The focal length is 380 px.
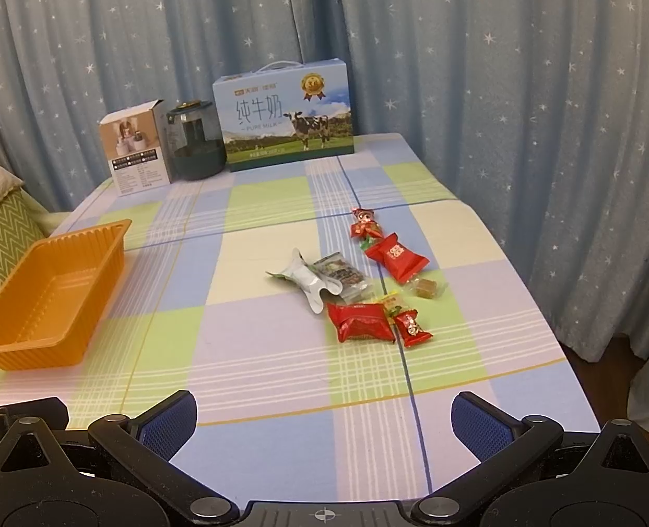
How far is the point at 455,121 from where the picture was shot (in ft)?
3.077

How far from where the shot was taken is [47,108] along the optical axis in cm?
112.9

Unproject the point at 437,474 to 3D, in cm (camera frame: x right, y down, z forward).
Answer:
(9.0, 16.5, 26.7)

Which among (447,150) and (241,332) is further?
(447,150)

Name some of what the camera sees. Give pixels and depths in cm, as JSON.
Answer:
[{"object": "large red packet", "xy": [360, 322], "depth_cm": 38.0}, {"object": "small red candy", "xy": [413, 329], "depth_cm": 37.9}, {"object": "snacks", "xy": [362, 279], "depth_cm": 44.8}, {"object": "checked tablecloth", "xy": [263, 358], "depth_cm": 39.1}, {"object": "white-and-grey pouch", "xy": [320, 279], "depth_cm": 44.7}]

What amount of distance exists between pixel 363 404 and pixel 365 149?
0.652 meters

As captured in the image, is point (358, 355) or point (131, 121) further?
point (131, 121)

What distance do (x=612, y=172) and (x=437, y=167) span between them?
0.528m

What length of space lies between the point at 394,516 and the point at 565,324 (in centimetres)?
144.1

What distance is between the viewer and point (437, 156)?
993 mm

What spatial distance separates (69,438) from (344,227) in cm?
52.9

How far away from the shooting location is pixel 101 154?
1.229 metres

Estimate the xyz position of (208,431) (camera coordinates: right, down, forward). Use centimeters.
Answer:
(-10.6, 15.1, 32.2)

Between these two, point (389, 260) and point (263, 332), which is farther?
point (389, 260)

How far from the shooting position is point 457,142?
97.2 cm

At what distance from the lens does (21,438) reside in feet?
0.200

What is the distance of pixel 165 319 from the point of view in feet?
1.500

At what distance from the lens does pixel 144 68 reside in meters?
0.998
